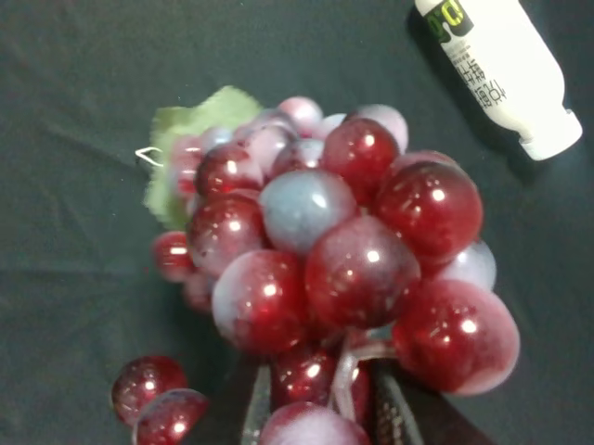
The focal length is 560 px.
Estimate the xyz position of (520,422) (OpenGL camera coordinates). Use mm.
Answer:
(174, -156, -448)

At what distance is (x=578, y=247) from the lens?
1.502ft

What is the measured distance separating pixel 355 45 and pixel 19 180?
251mm

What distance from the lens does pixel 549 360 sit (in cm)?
45.3

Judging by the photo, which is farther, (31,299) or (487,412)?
(487,412)

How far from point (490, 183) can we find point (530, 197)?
0.036 meters

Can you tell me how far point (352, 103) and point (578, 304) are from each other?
24.4cm

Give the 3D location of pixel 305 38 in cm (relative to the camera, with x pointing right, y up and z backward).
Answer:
(0.5, 13.4, -41.1)

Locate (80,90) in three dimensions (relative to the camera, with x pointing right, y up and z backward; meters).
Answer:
(-0.145, 0.089, -0.379)

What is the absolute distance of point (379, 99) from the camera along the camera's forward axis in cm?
42.3

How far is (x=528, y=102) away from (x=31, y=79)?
33.8cm

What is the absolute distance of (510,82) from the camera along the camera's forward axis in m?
0.397

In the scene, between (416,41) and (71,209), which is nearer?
(71,209)

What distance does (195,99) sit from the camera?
395 mm

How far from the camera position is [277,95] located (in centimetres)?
40.7

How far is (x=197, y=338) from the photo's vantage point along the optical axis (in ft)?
1.301

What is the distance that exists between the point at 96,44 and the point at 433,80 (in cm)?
24.3

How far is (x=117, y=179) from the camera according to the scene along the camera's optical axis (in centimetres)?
38.5

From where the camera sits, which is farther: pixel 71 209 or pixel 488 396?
pixel 488 396

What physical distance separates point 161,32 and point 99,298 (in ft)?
0.610

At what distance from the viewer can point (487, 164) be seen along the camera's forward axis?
1.447 ft
